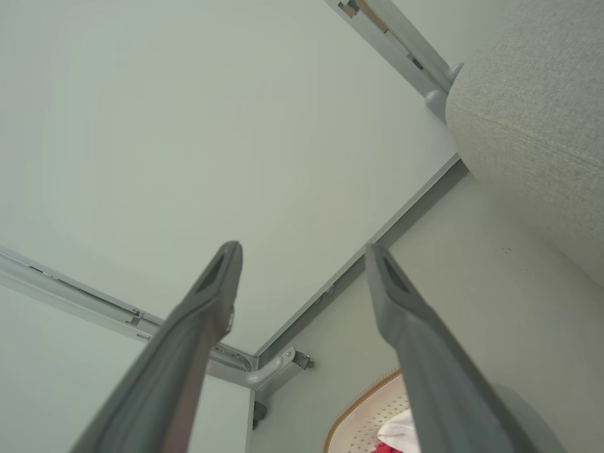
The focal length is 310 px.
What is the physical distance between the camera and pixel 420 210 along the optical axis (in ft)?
2.785

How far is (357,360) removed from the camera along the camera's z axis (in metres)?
0.763

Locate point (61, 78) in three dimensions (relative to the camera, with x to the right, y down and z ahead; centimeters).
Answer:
(-50.3, -31.0, 61.2)

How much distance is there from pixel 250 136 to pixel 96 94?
0.338 meters

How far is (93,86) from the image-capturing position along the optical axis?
62.5cm

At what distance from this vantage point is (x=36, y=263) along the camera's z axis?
82.0 centimetres

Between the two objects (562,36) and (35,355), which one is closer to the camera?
(562,36)

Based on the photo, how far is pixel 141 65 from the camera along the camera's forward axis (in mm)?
614

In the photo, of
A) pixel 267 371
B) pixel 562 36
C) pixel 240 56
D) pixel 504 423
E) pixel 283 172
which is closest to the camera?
pixel 504 423

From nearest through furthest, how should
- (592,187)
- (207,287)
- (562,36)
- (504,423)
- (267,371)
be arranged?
(504,423)
(207,287)
(592,187)
(562,36)
(267,371)

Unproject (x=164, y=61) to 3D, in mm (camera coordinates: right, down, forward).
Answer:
(-280, -336, 613)

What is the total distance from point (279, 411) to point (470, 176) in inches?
33.31

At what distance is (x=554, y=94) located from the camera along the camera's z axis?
0.848 ft

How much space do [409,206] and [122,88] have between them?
725mm

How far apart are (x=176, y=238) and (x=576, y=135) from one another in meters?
0.808

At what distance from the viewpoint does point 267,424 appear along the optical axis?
925 millimetres

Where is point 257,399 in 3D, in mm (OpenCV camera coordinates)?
(-145, 570, 1003)

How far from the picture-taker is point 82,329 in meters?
0.757

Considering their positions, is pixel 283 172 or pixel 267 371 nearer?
pixel 283 172

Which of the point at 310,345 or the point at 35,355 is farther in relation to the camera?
the point at 310,345

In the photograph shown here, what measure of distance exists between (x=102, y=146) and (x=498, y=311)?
88.2 cm

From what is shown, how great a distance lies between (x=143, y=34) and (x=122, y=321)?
0.740m

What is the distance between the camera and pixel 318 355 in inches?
35.29
